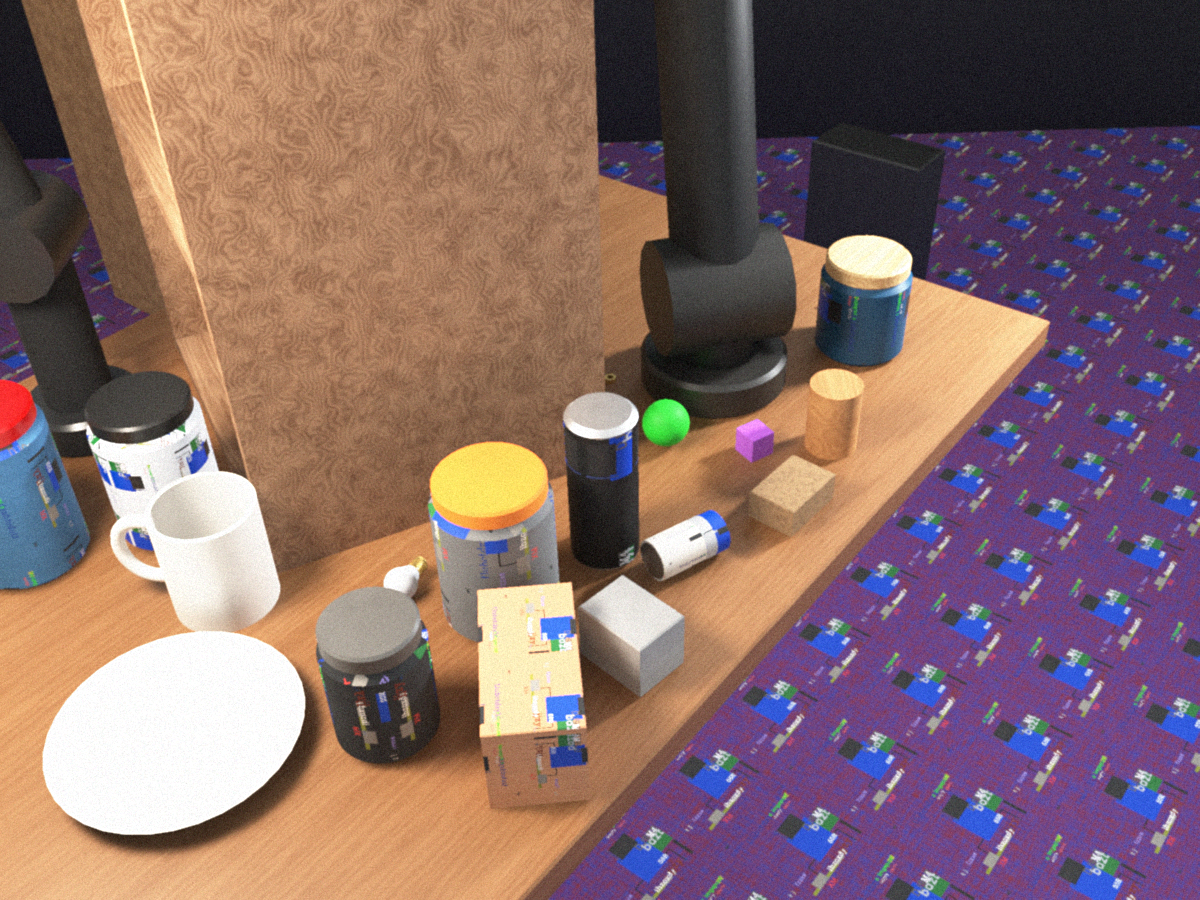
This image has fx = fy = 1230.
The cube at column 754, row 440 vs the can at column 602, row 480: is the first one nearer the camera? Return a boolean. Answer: false
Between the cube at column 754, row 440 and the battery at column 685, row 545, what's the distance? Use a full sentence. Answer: The distance of the cube at column 754, row 440 from the battery at column 685, row 545 is about 14.8 centimeters.
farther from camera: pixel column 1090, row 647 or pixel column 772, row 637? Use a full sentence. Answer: In this photo, of pixel column 1090, row 647 and pixel column 772, row 637, the more distant one is pixel column 1090, row 647.
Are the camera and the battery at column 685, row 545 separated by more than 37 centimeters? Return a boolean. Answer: true
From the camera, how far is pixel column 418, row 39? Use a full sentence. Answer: Pixel column 418, row 39 lies at roughly 76.0 centimeters from the camera.
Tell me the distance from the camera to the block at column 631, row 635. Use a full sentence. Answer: Along the camera's viewing axis, the block at column 631, row 635 is 81.6 centimeters out.
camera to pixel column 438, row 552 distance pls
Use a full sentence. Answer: From the lens, pixel column 438, row 552 is about 84.3 centimeters away.
